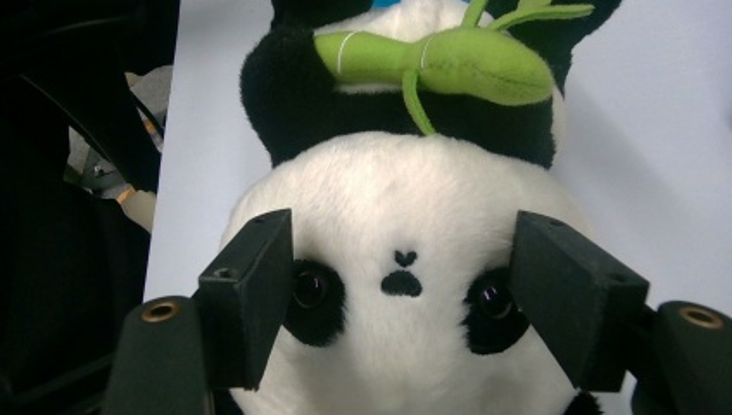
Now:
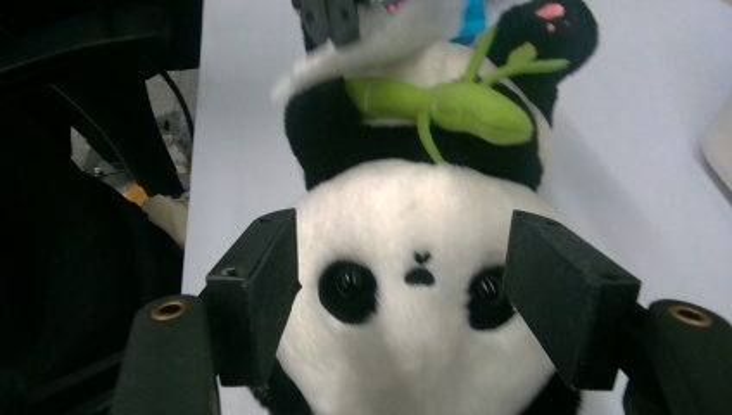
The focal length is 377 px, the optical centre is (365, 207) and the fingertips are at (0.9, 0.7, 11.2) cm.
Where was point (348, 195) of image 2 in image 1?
[312, 175]
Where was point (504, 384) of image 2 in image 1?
out of view
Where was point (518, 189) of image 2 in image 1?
[529, 168]
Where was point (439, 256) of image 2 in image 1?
[427, 256]
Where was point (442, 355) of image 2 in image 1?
[431, 389]
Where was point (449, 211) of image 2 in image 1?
[442, 195]
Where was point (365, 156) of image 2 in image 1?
[338, 130]
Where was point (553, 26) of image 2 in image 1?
out of view
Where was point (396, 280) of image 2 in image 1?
[369, 289]
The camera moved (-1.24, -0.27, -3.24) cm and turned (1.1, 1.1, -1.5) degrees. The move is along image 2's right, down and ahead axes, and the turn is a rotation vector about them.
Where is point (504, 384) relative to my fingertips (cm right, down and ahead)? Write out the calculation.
In image 1: out of view, so can't triangulate
Depth by eye ~ 13.0 cm
Right of the camera = (x - centre x) * depth / focal length = (504 - 365) * 13.0 / 377 = 4.8 cm
Down from the camera = (y - centre y) * depth / focal length = (384 - 207) * 13.0 / 377 = 6.1 cm
From the fingertips = (right, down, depth) - fingertips = (4.8, 6.1, 13.0) - (0.9, 0.7, 11.2) = (3.9, 5.4, 1.8) cm
Is that point where the fingertips would close? no
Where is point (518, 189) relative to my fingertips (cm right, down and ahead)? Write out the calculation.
In image 1: (529, 168)
Lens distortion: small
Corrected for the turn = (529, 168) rotated by (-1.1, -1.1, 1.5) degrees = (521, 180)
Disparity in y = 180 - 189 = -9 px, too small to triangulate
Depth by eye ~ 14.4 cm
Right of the camera = (x - centre x) * depth / focal length = (518 - 365) * 14.4 / 377 = 5.8 cm
Down from the camera = (y - centre y) * depth / focal length = (189 - 207) * 14.4 / 377 = -0.7 cm
From the fingertips = (right, down, depth) - fingertips = (5.8, -0.7, 14.4) - (0.9, 0.7, 11.2) = (4.9, -1.4, 3.2) cm
Is that point where the fingertips would close? no
